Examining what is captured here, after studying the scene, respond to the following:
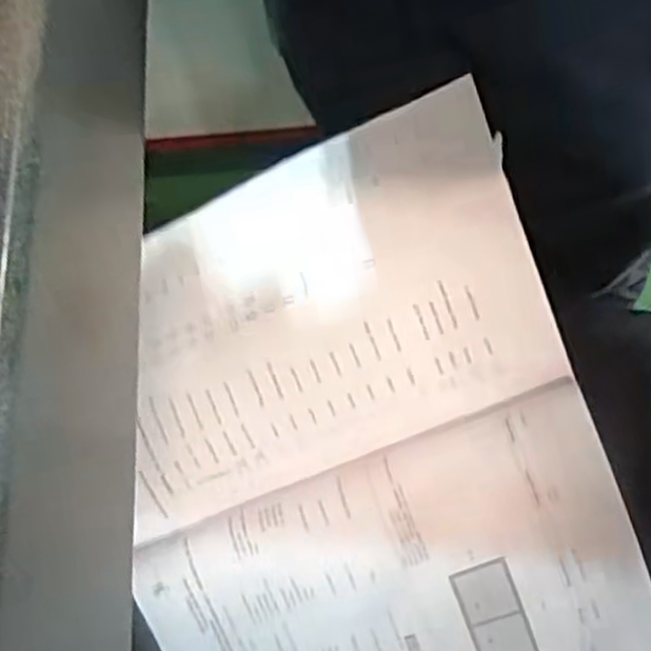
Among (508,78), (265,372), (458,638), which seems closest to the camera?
(458,638)

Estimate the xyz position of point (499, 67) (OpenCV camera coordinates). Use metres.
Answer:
(0.111, -0.158, 0.552)

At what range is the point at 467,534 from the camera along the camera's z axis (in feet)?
1.455

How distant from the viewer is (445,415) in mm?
467

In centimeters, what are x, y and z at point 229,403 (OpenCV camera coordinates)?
(-5.7, 4.8, 49.1)

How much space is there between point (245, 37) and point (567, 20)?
0.797 metres

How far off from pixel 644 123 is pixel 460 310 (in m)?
0.219

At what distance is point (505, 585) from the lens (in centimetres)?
43.4

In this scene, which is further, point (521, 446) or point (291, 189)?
point (291, 189)

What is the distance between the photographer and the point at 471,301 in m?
0.453

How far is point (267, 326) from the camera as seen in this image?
486mm

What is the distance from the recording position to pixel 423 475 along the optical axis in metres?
0.454

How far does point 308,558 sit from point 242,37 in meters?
0.948

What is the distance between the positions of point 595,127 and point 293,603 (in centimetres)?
37.5

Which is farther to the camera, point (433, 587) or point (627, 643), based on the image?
point (433, 587)

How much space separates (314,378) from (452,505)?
0.108m

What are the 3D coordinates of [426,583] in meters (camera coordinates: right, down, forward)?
(0.058, 0.147, 0.448)

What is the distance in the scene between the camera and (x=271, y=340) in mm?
483

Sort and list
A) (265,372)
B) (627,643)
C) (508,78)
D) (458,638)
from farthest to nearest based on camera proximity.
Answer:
1. (508,78)
2. (265,372)
3. (458,638)
4. (627,643)

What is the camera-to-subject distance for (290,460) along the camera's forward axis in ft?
1.599

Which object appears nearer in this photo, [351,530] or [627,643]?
[627,643]

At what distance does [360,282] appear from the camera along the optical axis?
468 millimetres

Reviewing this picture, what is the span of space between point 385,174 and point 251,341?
121 mm
